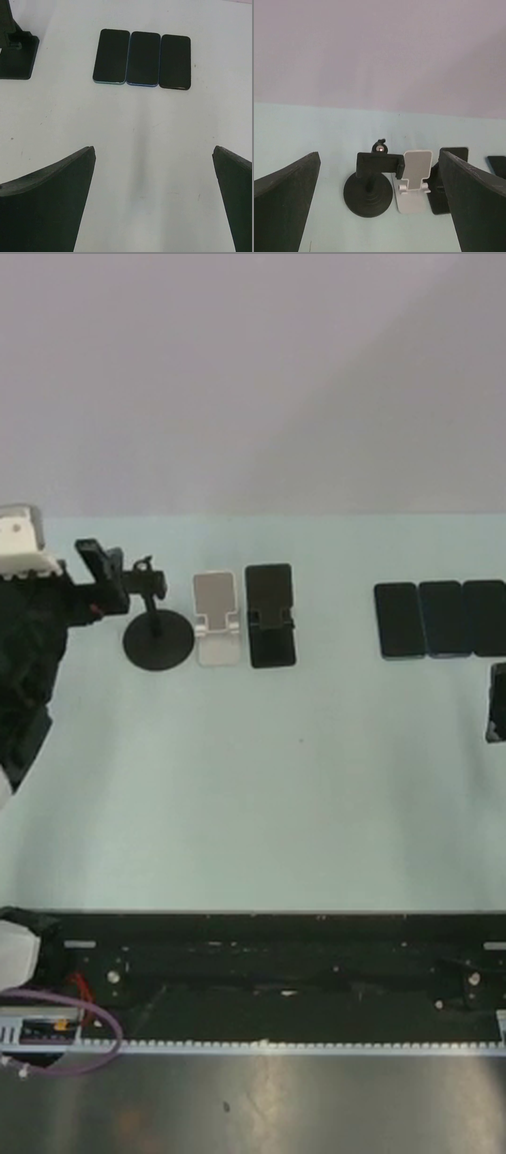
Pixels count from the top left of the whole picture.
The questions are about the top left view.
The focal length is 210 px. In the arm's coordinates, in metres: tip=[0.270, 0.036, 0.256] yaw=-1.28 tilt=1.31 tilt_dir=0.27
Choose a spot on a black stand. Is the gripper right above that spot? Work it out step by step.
Black stand: at (16, 58)
Where the gripper would land: (145, 192)
Offset right in the picture ≈ -0.280 m
Offset up in the picture ≈ 0.268 m
Picture right, in the arm's axes = (cos(yaw), sin(yaw)) = (cos(-1.28), sin(-1.28)) = (0.287, -0.958)
Picture up, in the arm's axes = (-sin(yaw), cos(yaw)) = (0.958, 0.287)
Move = offset right · picture right + offset up · picture up = -0.280 · (0.287, -0.958) + 0.268 · (0.958, 0.287) = (0.176, 0.345) m
New position = tip + move = (0.270, 0.036) + (0.176, 0.345) = (0.446, 0.381) m
Distance to move = √(0.176² + 0.345²) = 0.387 m
Lined up (within 0.02 m)? 0.387 ≥ 0.02, so no
